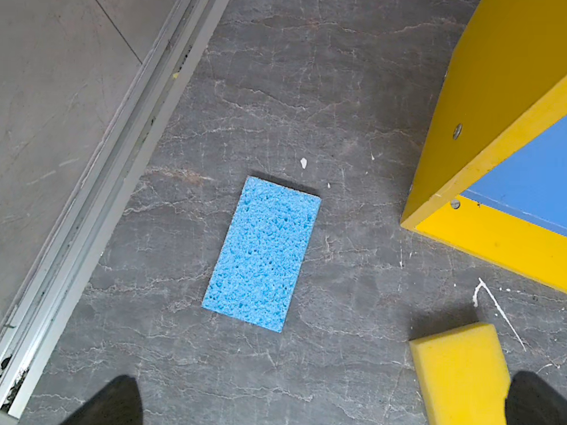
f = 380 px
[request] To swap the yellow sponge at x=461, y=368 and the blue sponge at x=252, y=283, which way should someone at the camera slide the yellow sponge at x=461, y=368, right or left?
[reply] left
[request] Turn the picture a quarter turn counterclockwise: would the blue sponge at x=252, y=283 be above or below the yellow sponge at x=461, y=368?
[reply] below
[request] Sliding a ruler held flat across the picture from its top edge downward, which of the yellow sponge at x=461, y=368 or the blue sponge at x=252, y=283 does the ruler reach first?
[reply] the blue sponge
